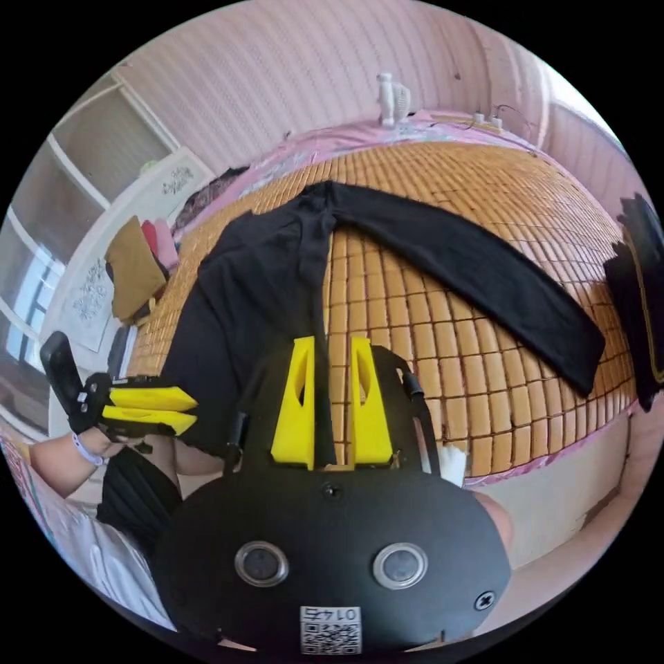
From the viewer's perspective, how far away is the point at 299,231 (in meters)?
0.317

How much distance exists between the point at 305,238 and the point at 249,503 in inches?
13.13

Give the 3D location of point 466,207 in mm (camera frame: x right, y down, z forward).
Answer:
(232, -226, 242)

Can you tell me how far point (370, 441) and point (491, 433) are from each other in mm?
167

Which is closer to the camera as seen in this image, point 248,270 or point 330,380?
point 330,380

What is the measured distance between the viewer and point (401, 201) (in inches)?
11.20

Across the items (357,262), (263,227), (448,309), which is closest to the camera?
(448,309)

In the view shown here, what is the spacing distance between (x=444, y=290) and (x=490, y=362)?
0.098 meters

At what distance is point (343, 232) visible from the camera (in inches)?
11.62

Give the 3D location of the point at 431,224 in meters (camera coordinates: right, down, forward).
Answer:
(0.151, -0.173, 0.244)

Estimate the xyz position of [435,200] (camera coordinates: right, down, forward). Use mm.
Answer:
(187, -250, 270)

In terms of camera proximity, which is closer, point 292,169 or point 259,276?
point 259,276

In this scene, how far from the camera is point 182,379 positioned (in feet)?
0.956

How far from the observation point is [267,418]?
69 mm

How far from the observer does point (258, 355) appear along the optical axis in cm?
25.2

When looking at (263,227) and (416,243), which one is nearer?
(416,243)

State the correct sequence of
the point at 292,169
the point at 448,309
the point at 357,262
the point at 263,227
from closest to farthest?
the point at 448,309, the point at 357,262, the point at 263,227, the point at 292,169

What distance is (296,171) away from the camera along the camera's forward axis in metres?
0.542

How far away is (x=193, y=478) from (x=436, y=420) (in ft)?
1.401

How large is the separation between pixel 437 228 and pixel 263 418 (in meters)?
0.316

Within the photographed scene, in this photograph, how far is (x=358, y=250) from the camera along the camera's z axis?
0.270 meters

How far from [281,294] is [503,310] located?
291 mm

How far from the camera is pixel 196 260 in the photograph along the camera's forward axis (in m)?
0.502
